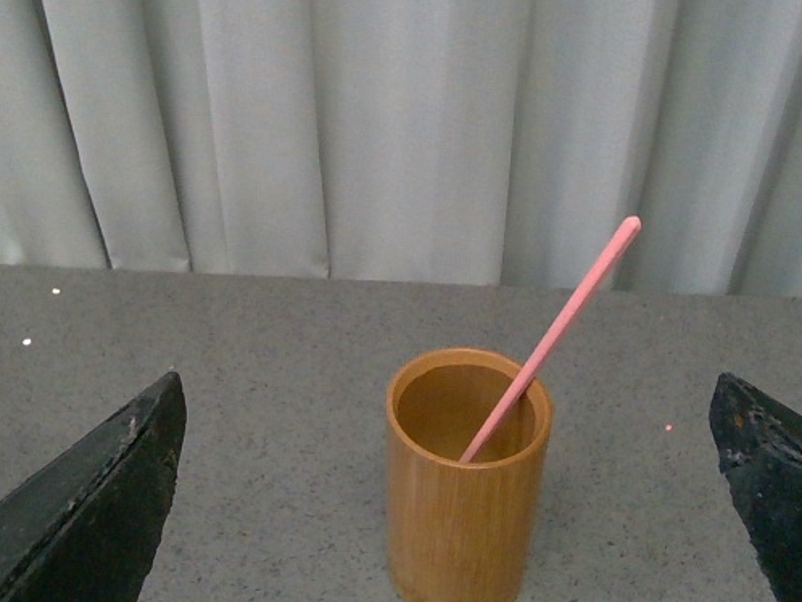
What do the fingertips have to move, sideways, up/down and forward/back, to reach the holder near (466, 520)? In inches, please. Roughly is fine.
1 right / 8 down / 5 forward
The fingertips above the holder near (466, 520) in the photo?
yes
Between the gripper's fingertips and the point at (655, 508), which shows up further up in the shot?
the gripper's fingertips
